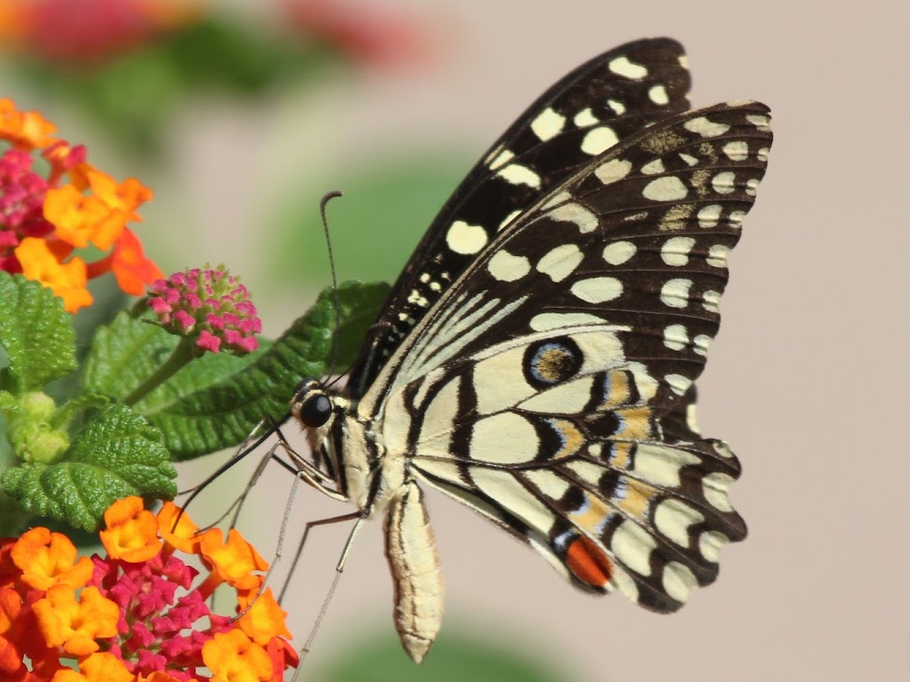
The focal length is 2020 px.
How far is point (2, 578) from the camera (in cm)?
16.4
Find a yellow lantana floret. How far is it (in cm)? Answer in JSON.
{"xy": [75, 618], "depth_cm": 16.0}
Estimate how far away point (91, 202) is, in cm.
17.7
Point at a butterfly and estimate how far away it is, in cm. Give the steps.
Pixel: (560, 343)
Edges: (417, 661), (682, 51)
Apparent span = √((682 - 417)² + (661 - 51)²) = 665 px
True span ≈ 6.4 cm
Depth = focal length · true span / apparent span = 2020 · 6.4 / 665 = 19.4 cm
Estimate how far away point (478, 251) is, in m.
0.19
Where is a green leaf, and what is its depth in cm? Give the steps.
Pixel: (262, 376)
Edges: (166, 437), (386, 295)
Apparent span = √((386 - 166)² + (437 - 295)²) = 262 px
True span ≈ 2.3 cm
Depth = focal length · true span / apparent span = 2020 · 2.3 / 262 = 17.7 cm
